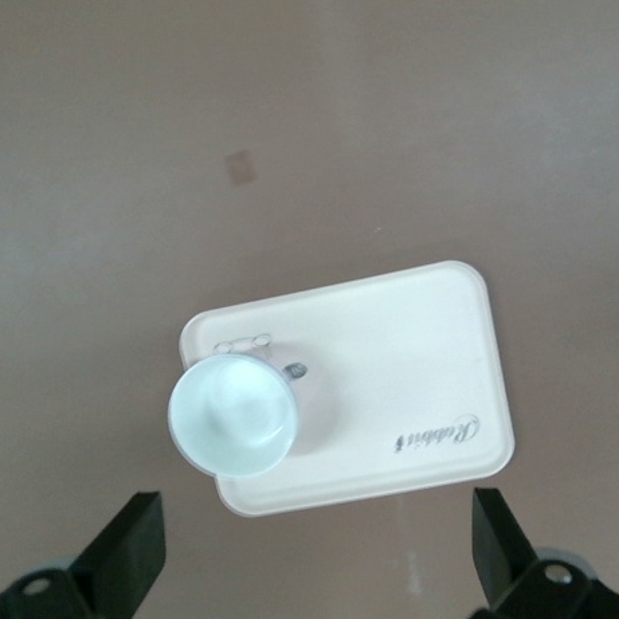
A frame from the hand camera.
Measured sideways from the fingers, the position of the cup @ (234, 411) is 109 millimeters left.
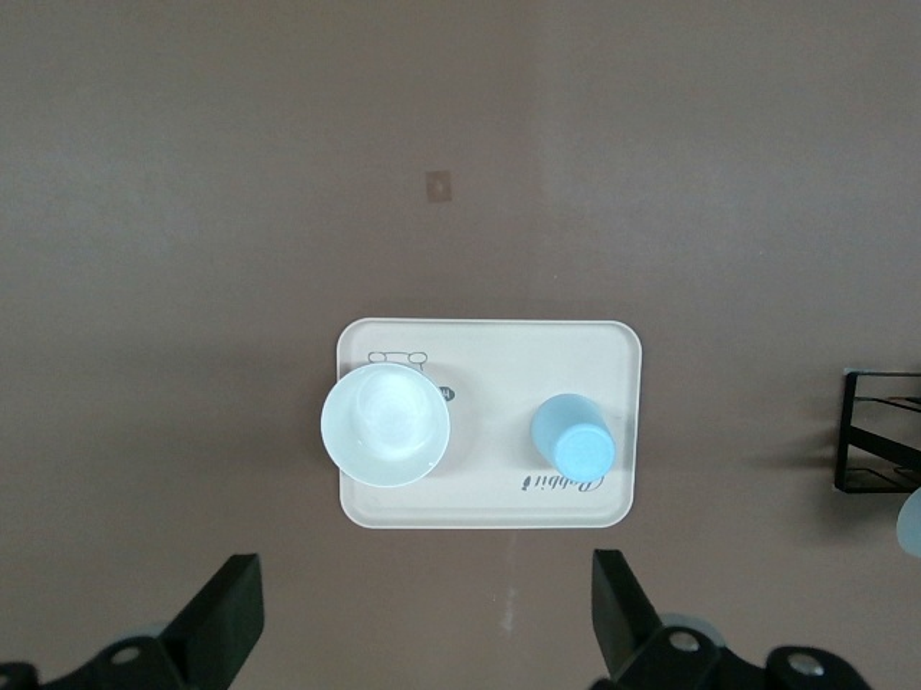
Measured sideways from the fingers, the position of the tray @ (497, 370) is 42 millimeters right.
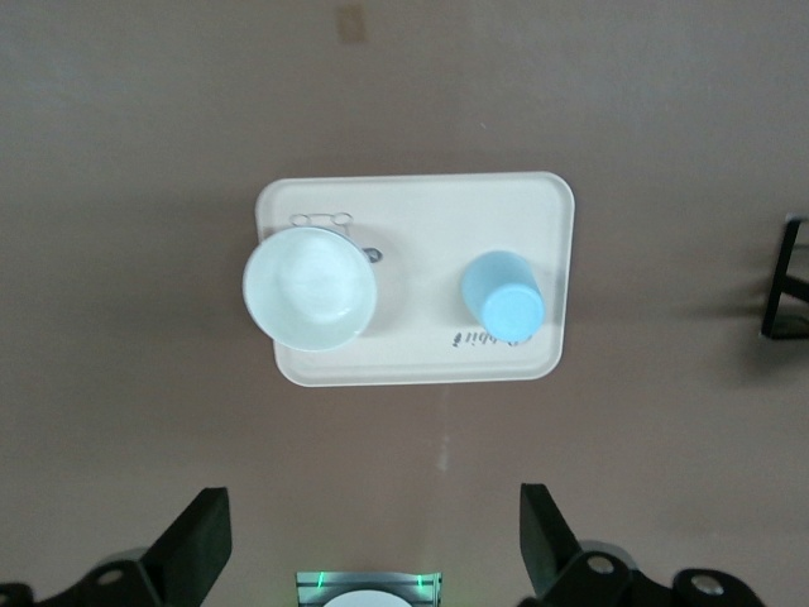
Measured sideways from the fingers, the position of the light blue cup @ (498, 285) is 88 millimeters right.
